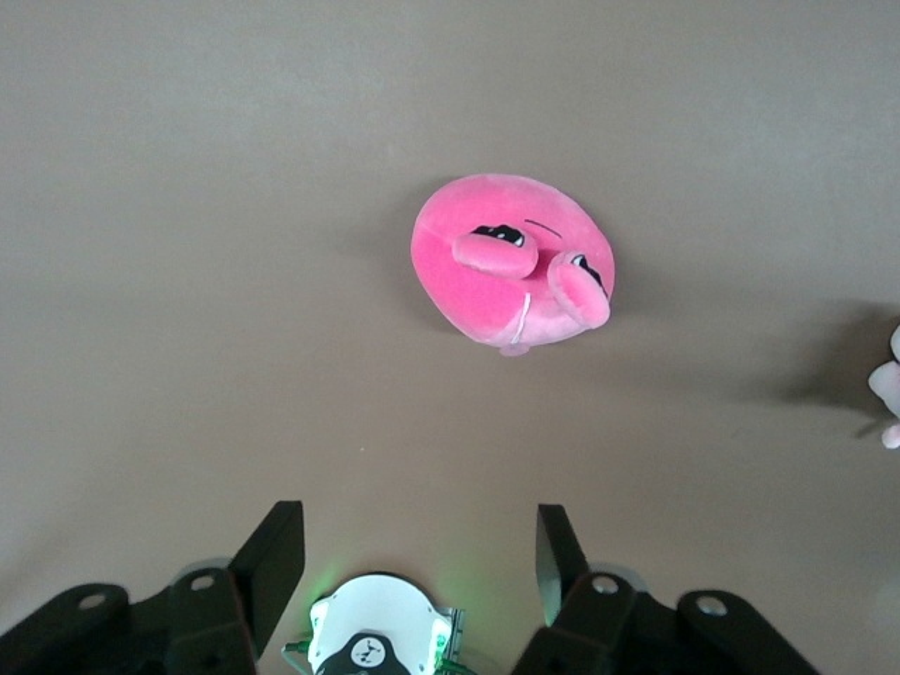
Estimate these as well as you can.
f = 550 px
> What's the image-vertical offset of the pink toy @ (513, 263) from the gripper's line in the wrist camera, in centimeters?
up: 9.8
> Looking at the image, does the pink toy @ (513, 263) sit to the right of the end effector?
Yes.
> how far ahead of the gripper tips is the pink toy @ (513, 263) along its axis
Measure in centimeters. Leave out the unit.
22.4
